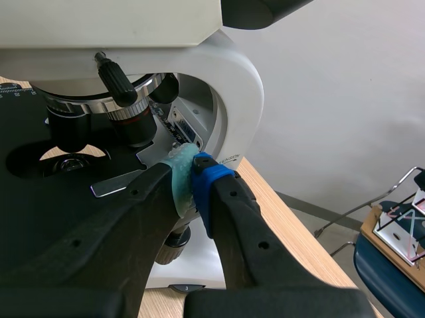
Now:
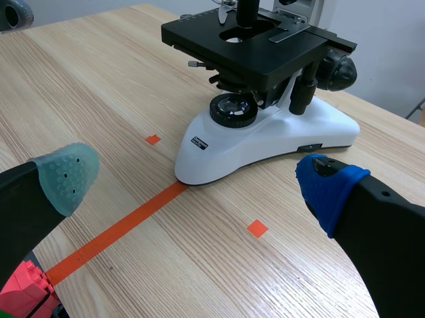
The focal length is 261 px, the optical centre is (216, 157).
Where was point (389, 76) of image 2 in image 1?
[352, 163]
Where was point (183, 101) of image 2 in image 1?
hidden
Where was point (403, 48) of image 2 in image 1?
[371, 142]
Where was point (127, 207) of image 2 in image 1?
out of view
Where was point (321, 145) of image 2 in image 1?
[204, 287]
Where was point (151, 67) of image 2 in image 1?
hidden
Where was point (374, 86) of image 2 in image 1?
[336, 168]
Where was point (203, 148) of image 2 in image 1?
out of view
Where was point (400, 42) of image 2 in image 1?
[370, 136]
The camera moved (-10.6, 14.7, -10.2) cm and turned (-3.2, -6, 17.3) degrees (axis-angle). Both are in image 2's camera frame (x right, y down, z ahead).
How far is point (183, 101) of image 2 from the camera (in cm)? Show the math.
Match in image 1: hidden, so can't triangulate
Estimated depth ≈ 49.1 cm
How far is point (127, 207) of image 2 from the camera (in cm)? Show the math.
Match in image 1: out of view, so can't triangulate
Estimated depth ≈ 32.8 cm
